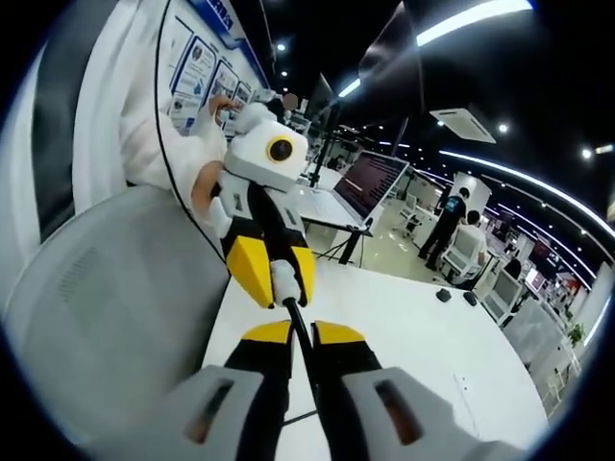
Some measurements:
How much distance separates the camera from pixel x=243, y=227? 14.2 centimeters
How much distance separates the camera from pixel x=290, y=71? 331.3 centimeters
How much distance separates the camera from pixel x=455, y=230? 224.3 centimeters
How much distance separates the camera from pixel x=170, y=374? 18.8 centimeters
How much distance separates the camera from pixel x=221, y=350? 27.4 centimeters
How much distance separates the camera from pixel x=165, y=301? 22.9 centimeters
